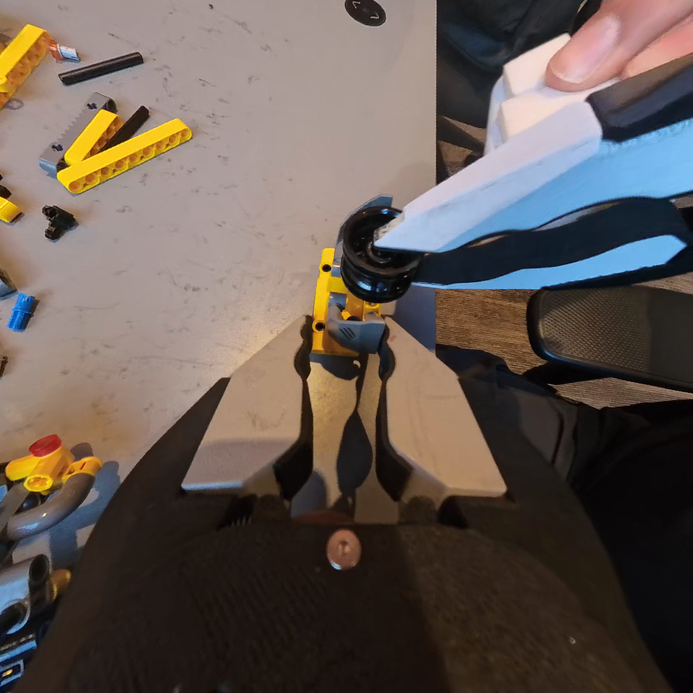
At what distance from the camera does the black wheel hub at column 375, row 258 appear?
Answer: 10.9cm
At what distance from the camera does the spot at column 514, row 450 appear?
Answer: 7.1cm
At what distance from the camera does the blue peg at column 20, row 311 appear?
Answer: 12.5cm
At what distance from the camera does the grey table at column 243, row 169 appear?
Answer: 17.5cm
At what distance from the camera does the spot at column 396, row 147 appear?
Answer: 20.6cm
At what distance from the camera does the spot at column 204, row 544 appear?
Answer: 5.1cm
